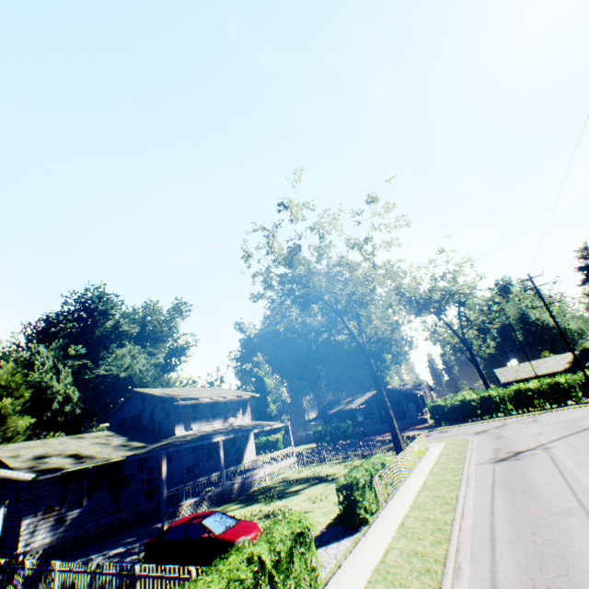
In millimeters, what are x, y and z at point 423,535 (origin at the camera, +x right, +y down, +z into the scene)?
(4353, 8102, 9914)

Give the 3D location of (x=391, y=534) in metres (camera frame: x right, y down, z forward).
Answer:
(3.46, 8.55, 10.51)

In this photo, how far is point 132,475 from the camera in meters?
21.4

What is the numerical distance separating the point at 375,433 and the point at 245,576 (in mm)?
45772

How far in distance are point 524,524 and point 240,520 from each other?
404 inches

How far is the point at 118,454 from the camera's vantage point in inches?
803

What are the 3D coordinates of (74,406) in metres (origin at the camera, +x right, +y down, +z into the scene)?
(-26.17, 13.28, 34.97)

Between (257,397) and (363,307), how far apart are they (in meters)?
35.9

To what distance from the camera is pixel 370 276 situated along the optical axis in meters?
27.6

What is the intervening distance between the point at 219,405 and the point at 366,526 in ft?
71.9

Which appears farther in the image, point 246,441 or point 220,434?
point 246,441

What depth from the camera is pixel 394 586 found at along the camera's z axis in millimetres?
7527

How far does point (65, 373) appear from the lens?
37062 millimetres

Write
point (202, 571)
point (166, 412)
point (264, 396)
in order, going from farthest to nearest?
point (264, 396) > point (166, 412) > point (202, 571)

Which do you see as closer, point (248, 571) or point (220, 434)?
point (248, 571)

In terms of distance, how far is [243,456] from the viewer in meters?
30.8

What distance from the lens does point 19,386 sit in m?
29.8

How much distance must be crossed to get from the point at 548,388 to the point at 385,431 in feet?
75.9

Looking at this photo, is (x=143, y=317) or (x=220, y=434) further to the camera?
(x=143, y=317)

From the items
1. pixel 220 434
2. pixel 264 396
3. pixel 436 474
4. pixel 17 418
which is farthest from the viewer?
pixel 264 396

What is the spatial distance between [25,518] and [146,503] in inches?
284

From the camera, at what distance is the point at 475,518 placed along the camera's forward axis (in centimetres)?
1059

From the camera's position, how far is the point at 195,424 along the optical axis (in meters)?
27.3
